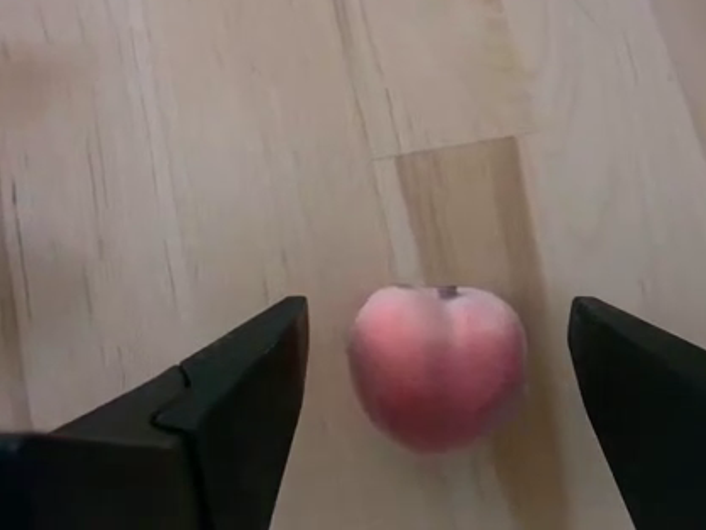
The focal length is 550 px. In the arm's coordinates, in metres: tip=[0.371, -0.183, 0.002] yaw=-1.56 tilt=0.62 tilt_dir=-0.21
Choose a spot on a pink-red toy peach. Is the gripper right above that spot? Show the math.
Pink-red toy peach: at (437, 364)
Going straight down, the gripper lands at: (450, 326)
Gap right in the image: about -0.005 m
Gap up in the image: about -0.008 m
Image right, in the arm's axes = (cos(yaw), sin(yaw)) = (cos(-1.56), sin(-1.56)) = (0.011, -1.000)
Image up, in the arm's axes = (-sin(yaw), cos(yaw)) = (1.000, 0.011)
Move = gap right * image right + gap up * image up = -0.005 * (0.011, -1.000) + (-0.008) * (1.000, 0.011) = (-0.008, 0.005) m
New position = tip + move = (0.371, -0.183) + (-0.008, 0.005) = (0.363, -0.178) m
Length of the move = sqrt((-0.008)^2 + 0.005^2) = 0.009 m
Lined up (within 0.02 m)? 0.009 < 0.02, so yes
